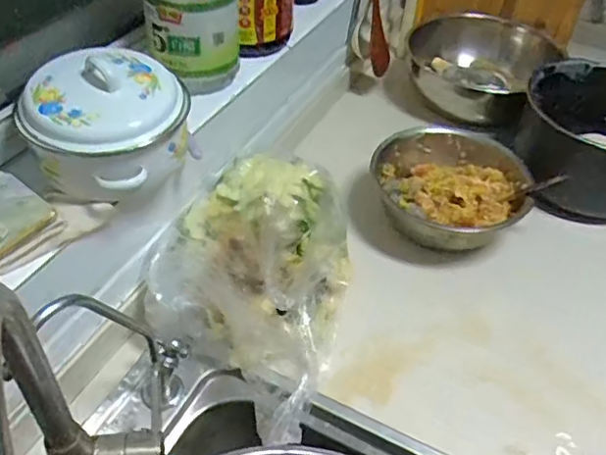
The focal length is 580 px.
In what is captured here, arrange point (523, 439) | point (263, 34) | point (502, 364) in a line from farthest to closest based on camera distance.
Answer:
point (263, 34), point (502, 364), point (523, 439)

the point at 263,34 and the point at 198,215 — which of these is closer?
the point at 198,215

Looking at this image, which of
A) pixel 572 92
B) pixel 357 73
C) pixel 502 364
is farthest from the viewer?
pixel 357 73

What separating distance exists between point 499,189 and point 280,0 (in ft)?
1.30

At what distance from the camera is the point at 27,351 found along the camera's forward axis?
383mm

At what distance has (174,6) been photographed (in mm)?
651

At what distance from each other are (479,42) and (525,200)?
0.53 meters

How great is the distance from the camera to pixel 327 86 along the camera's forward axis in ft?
3.73

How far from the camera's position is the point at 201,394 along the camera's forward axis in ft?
2.04

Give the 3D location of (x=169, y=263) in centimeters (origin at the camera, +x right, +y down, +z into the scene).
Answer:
(-14.6, 3.9, 63.2)

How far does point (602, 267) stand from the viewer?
785 millimetres

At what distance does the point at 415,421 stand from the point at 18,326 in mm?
403

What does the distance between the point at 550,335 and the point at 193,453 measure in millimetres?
448

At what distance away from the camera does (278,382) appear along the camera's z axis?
2.054ft

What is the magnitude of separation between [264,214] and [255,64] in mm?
256

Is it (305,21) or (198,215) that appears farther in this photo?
(305,21)

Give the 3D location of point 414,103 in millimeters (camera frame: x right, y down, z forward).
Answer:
(209, -232, 1084)

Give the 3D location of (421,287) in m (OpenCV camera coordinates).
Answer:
(0.152, 0.078, 0.745)

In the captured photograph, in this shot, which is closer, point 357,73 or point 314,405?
point 314,405

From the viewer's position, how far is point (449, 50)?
1183 mm

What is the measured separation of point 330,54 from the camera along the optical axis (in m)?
1.08

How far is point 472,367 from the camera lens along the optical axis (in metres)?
0.67

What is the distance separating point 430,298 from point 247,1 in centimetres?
45.0
